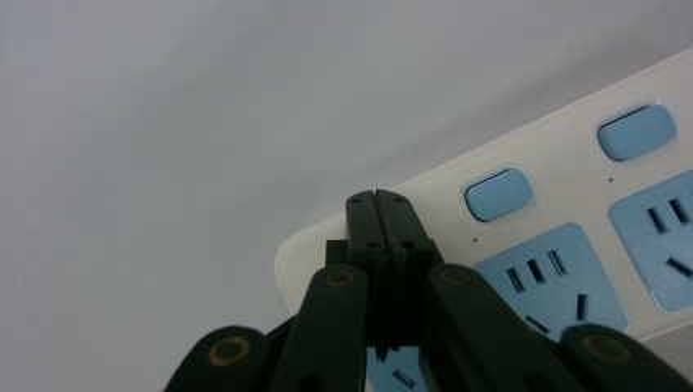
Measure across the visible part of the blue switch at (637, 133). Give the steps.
True span ≈ 1.2 cm
Opposite edges: (629, 115), (646, 152)
Span in pixels = sqrt((646 - 629)^2 + (152 - 115)^2) = 41 px
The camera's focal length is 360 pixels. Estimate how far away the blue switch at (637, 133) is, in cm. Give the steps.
Distance from the camera = focal length * true span / span in pixels = 360 * 1.2 / 41 = 10.5 cm
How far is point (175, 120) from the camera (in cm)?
15.5
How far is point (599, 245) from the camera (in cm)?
10.2
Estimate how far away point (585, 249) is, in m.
0.102
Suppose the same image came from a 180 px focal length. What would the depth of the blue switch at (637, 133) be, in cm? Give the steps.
Distance from the camera = focal length * true span / span in pixels = 180 * 1.2 / 41 = 5.3 cm
